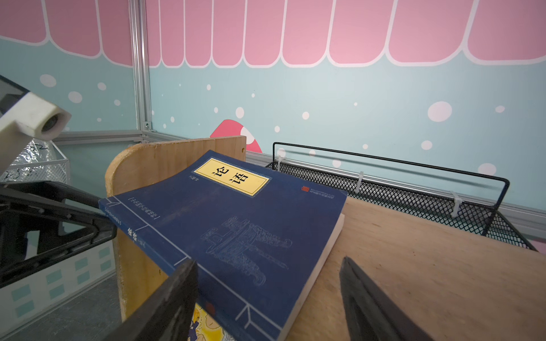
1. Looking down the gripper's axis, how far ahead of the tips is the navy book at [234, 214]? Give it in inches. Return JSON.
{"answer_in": 2.4}
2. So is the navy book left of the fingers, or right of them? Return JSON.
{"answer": "left"}
